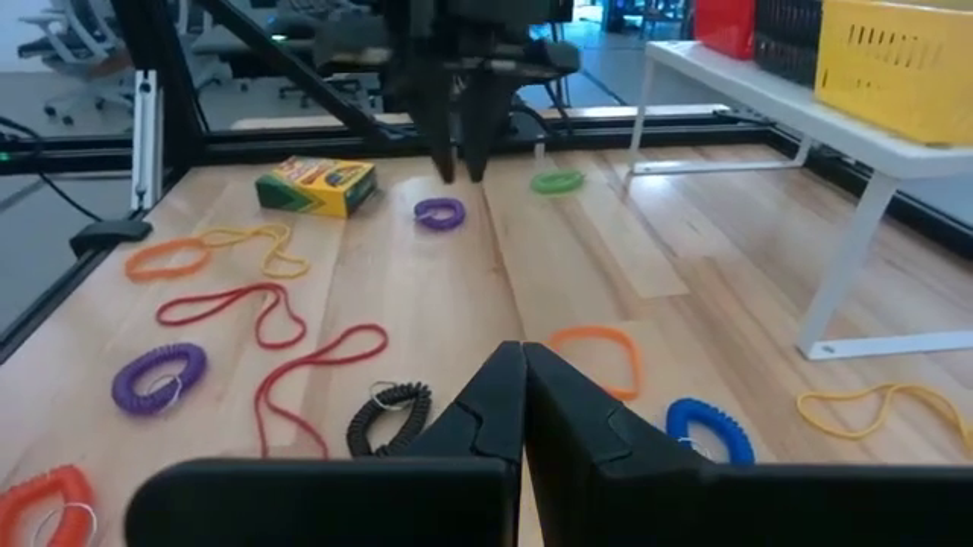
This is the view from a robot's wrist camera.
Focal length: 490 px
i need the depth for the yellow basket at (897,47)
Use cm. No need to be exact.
25 cm
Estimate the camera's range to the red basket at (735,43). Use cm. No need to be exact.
42 cm
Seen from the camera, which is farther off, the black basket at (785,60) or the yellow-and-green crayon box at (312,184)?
the yellow-and-green crayon box
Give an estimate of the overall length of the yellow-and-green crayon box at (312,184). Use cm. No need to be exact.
11 cm
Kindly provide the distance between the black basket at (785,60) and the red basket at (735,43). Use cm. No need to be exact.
7 cm
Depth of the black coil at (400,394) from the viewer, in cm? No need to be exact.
28 cm
